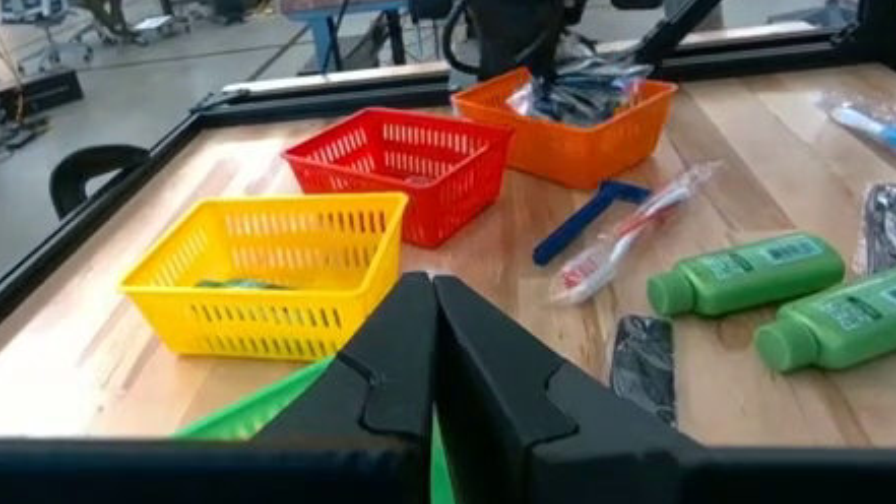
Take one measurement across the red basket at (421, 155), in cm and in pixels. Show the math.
Physical size ≈ 16.9 cm
Opposite edges: (283, 155), (499, 193)
Size in the image = sqrt((499 - 283)^2 + (193 - 155)^2) = 219 px
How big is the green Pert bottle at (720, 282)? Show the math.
Physical size ≈ 10.0 cm
Opposite edges: (649, 299), (838, 255)
Size in the image = sqrt((838 - 649)^2 + (299 - 255)^2) = 194 px
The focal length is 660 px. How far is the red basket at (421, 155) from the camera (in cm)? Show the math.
Distance = focal length * physical size / size in the image = 660 * 16.9 / 219 = 50.9 cm
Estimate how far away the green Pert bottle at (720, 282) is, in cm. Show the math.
Distance = focal length * physical size / size in the image = 660 * 10.0 / 194 = 34.0 cm
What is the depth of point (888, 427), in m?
0.273
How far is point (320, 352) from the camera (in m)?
0.366
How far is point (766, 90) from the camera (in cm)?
61.8
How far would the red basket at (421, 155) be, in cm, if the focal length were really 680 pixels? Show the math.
Distance = focal length * physical size / size in the image = 680 * 16.9 / 219 = 52.5 cm
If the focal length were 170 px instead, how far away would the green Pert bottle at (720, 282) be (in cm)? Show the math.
Distance = focal length * physical size / size in the image = 170 * 10.0 / 194 = 8.8 cm
